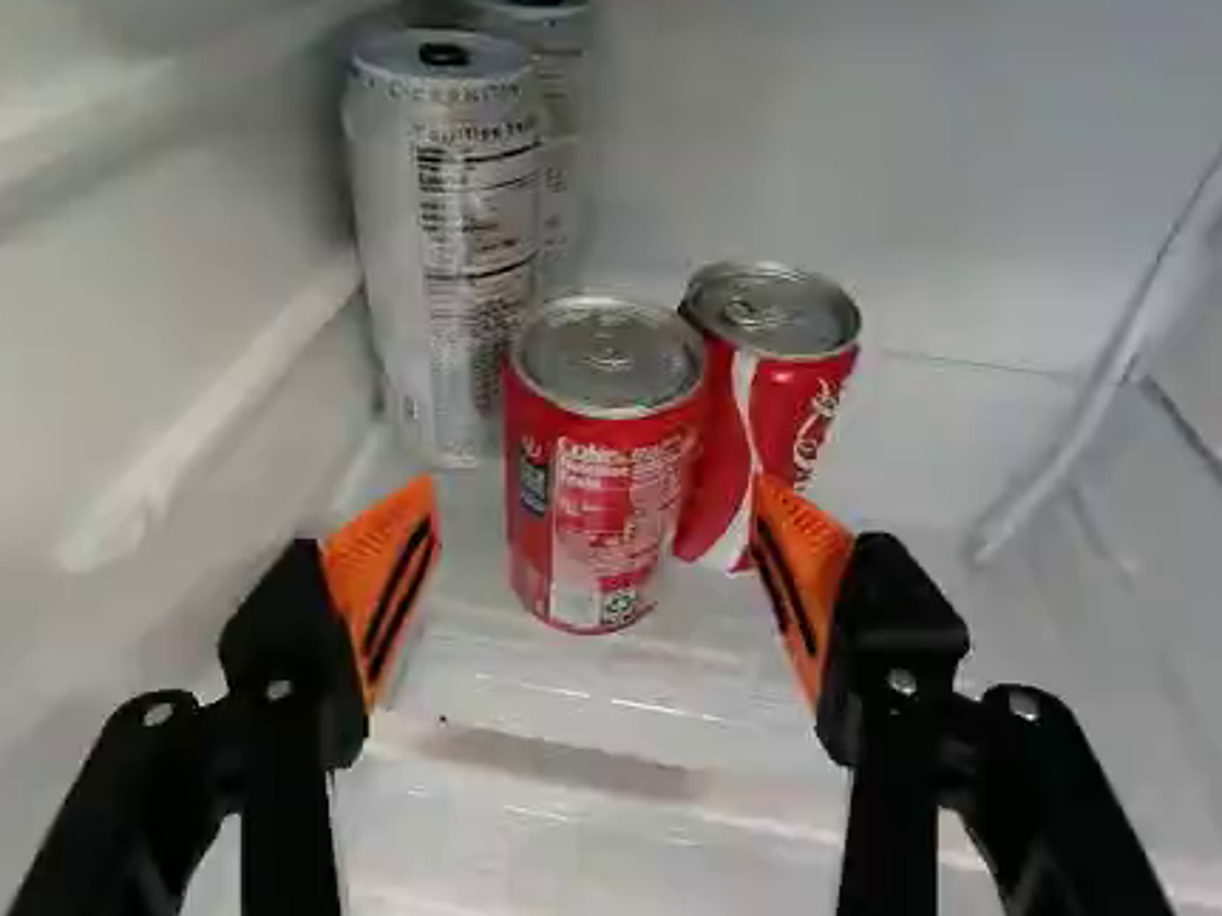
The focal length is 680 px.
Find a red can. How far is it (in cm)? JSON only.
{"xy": [602, 372], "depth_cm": 18.6}
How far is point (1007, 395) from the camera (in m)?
0.399
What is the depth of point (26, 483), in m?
0.139
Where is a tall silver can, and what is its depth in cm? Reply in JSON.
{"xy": [443, 109], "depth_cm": 19.9}
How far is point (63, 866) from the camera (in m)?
0.091
